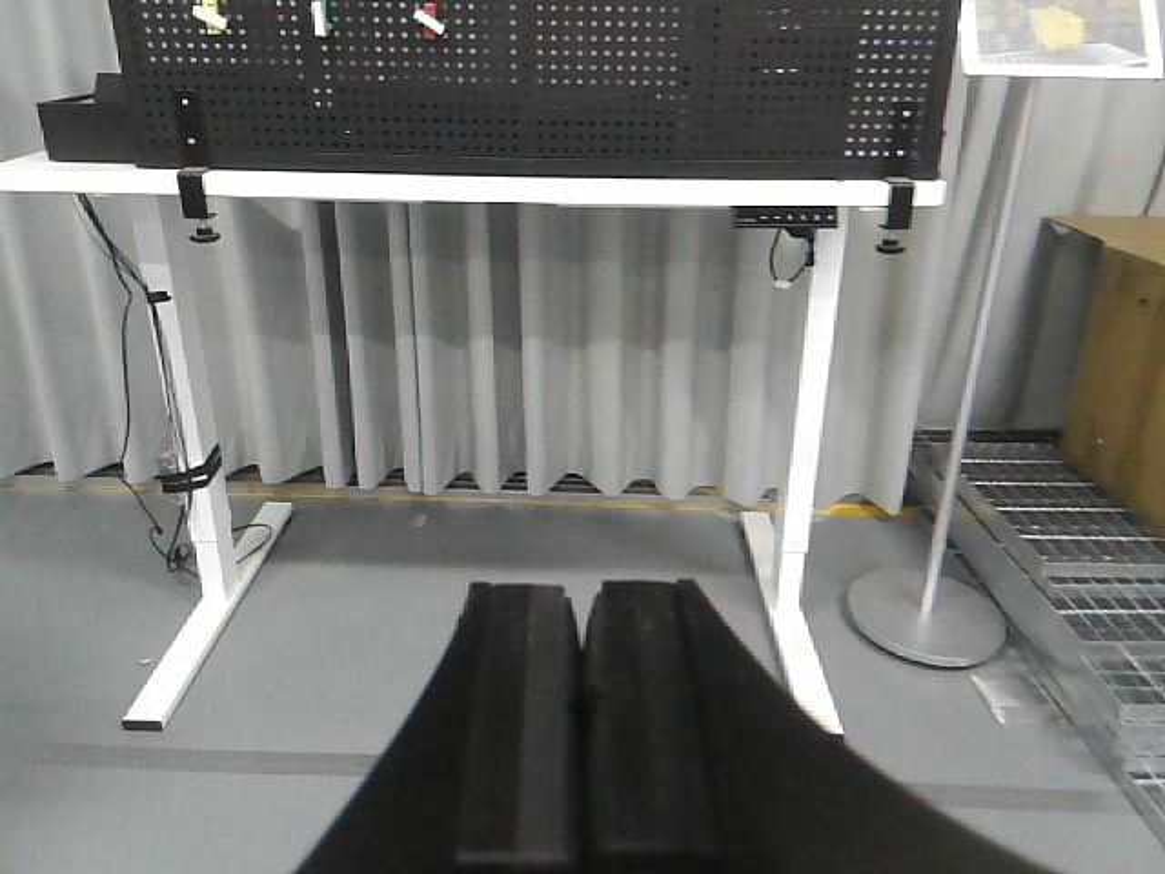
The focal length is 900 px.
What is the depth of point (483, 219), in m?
1.826
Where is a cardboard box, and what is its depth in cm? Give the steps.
Position in the image: (1114, 432)
Endpoints: (1109, 217), (1109, 490)
Apparent size = 490 - 217 = 273 px
Actual size ≈ 57.3 cm
Depth = focal length · actual size / apparent size = 900 · 57.3 / 273 = 188.9 cm
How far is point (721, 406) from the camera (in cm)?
201.8
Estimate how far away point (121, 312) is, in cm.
195.8
